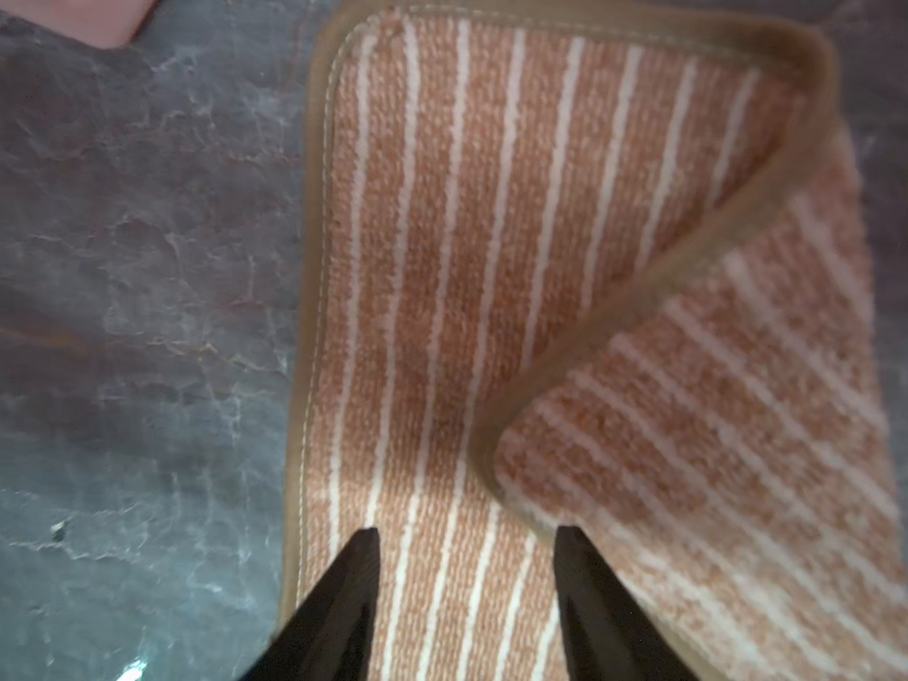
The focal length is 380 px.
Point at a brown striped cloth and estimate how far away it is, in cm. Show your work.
Pixel: (531, 154)
Opposite edges: (313, 343), (869, 343)
Apparent size = 869 - 313 = 556 px
True size ≈ 15.6 cm
Depth = focal length * true size / apparent size = 380 * 15.6 / 556 = 10.7 cm
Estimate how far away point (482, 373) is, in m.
0.116
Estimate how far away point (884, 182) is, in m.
0.092
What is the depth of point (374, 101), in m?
0.103
